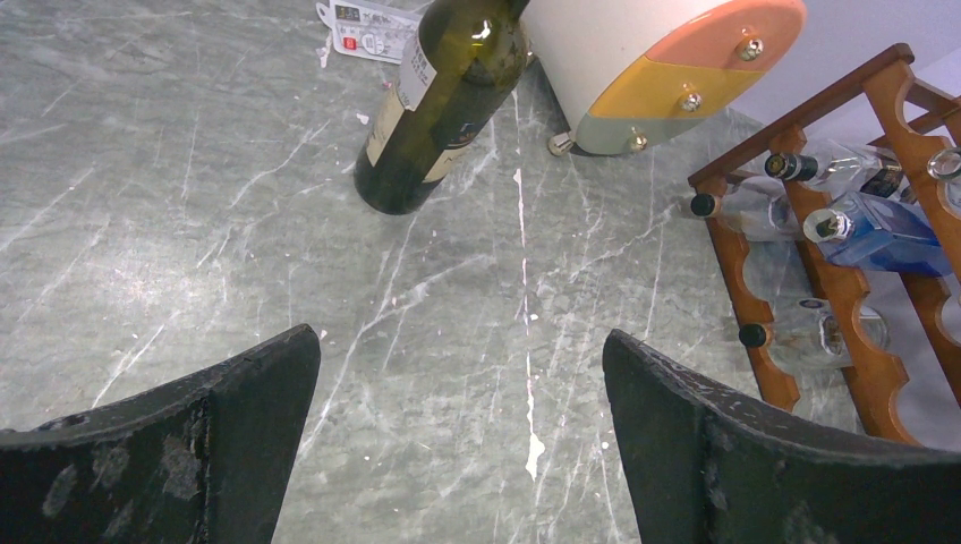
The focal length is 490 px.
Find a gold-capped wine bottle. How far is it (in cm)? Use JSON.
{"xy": [465, 56], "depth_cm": 29.7}
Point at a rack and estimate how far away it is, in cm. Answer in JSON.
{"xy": [882, 79], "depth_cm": 50.5}
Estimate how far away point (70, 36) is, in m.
0.383
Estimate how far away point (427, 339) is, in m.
0.431
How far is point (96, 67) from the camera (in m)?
0.384
